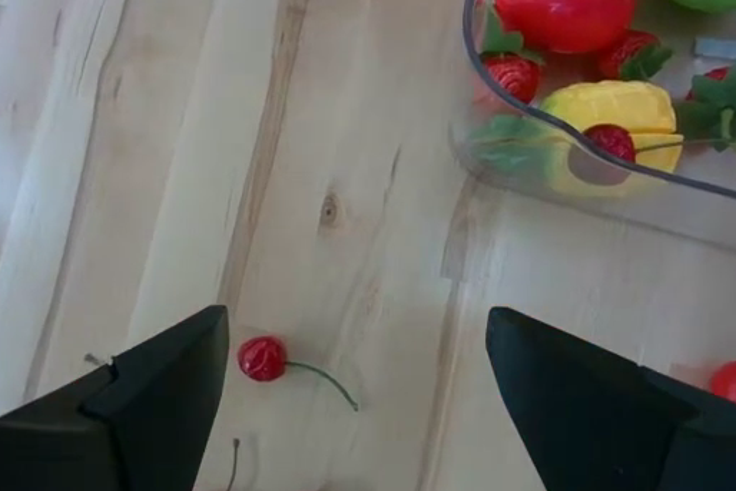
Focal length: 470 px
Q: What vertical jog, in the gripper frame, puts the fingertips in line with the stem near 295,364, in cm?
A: down by 8.1cm
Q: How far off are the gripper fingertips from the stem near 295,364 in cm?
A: 13.3cm
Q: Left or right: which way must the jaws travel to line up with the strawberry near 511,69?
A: right
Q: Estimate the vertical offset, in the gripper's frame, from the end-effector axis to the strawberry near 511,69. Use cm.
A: up by 5.9cm
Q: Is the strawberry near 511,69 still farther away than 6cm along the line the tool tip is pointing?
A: yes
